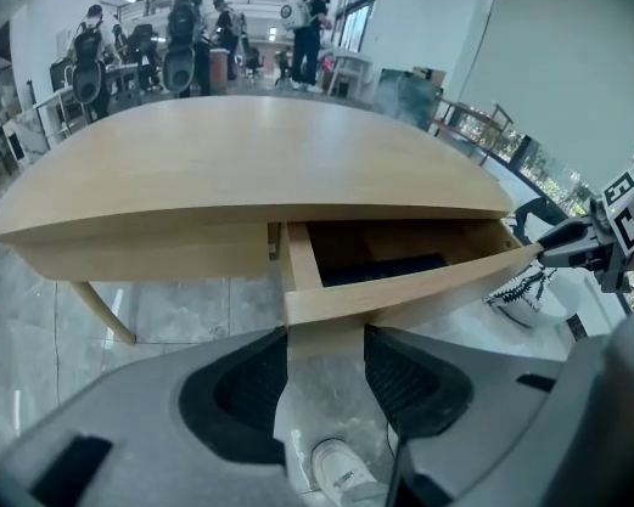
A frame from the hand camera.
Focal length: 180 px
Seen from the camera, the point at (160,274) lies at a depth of 6.9 in.
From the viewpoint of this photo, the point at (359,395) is 15.6 in away.
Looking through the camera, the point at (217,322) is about 18.0 in away.
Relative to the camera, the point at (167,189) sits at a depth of 3.9 in.
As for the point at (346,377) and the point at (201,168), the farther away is the point at (346,377).
